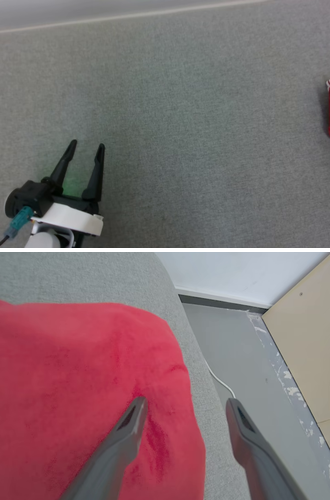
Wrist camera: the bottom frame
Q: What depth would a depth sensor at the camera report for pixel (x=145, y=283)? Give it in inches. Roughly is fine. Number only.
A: 11
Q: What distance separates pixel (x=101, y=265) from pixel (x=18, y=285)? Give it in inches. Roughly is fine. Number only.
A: 4
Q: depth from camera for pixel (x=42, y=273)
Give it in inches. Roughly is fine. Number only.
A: 9
